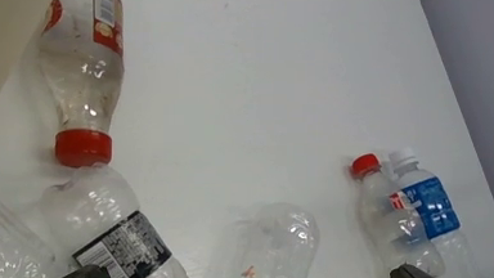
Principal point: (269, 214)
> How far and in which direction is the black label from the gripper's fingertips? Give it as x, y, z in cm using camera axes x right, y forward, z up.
[-8.7, 18.7, -0.7]
